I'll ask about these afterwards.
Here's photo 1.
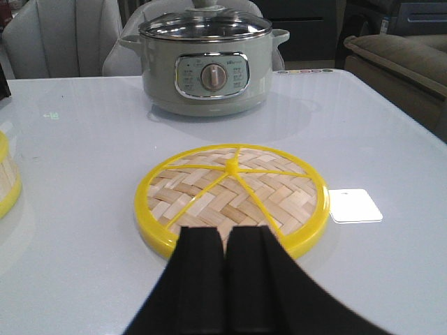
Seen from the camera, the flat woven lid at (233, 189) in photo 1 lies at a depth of 37 cm.
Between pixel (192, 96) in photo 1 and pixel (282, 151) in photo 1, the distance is 18 cm.
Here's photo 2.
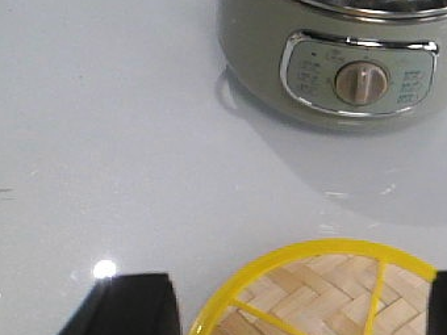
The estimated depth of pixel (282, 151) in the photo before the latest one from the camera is 47 cm.
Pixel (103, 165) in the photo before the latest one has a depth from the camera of 49 cm.
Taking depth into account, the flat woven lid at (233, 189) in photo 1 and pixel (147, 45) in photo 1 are 33 cm apart.
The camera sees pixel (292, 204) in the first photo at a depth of 36 cm.
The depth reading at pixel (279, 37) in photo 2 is 49 cm.
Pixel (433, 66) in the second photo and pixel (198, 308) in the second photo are 25 cm apart.
